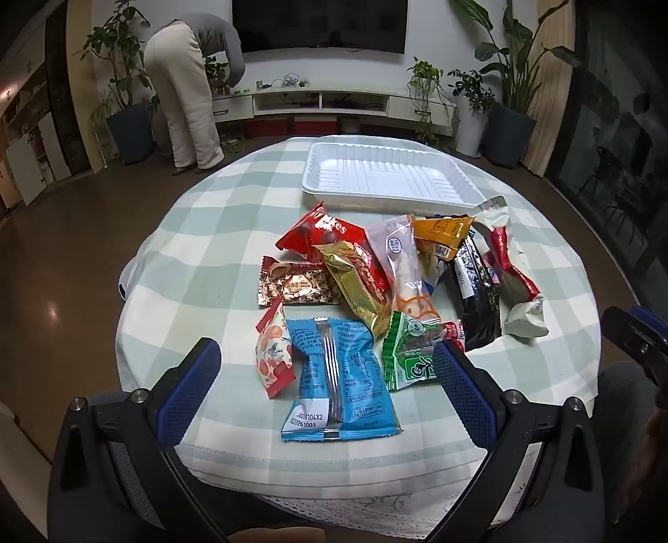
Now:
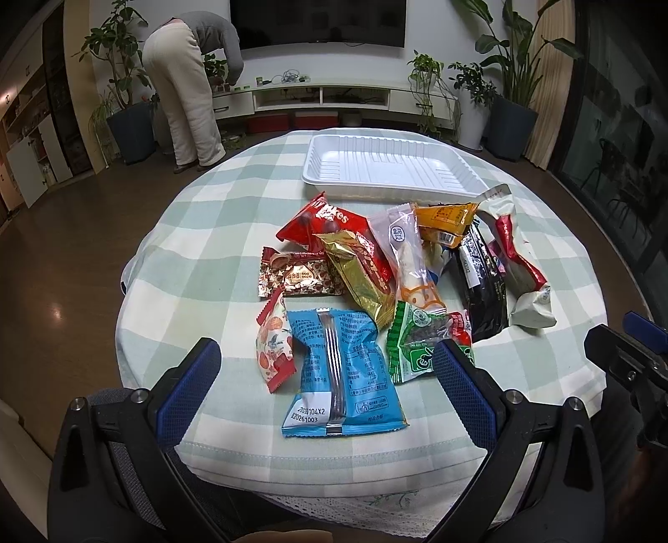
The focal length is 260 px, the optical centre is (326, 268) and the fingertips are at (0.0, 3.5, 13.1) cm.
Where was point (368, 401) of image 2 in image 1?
[364, 407]
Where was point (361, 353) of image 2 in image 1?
[358, 361]
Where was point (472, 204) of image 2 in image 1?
[468, 217]
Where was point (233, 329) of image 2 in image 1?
[232, 335]
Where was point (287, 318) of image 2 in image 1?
[286, 326]
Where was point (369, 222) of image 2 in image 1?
[367, 233]
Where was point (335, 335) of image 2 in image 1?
[332, 344]
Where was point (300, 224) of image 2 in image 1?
[299, 233]
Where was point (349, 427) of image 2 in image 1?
[345, 432]
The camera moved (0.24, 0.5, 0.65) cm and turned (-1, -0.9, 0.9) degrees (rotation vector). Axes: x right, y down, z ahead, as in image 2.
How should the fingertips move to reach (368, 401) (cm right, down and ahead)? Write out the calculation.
Match in image 1: (364, 407)
Lens distortion: too large to triangulate
Depth by eye ≈ 15.9 cm
Right of the camera ≈ 2.9 cm
Down from the camera ≈ 9.1 cm
From the fingertips = (right, down, depth) - fingertips = (2.9, 9.1, 15.9) - (0.0, 3.5, 13.1) = (2.9, 5.6, 2.8) cm
Is that point where the fingertips would close? no
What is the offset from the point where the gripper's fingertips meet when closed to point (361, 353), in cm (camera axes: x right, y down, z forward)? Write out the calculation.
Match in image 1: (358, 361)
Lens distortion: small
Corrected for the turn = (358, 361) rotated by (1, 0.9, -0.9) degrees = (363, 356)
Disparity in y = 356 - 353 = 3 px, too small to triangulate
Depth by eye ≈ 18.1 cm
Right of the camera ≈ 2.6 cm
Down from the camera ≈ 6.2 cm
From the fingertips = (right, down, depth) - fingertips = (2.6, 6.2, 18.1) - (0.0, 3.5, 13.1) = (2.6, 2.7, 5.0) cm
Is that point where the fingertips would close? no
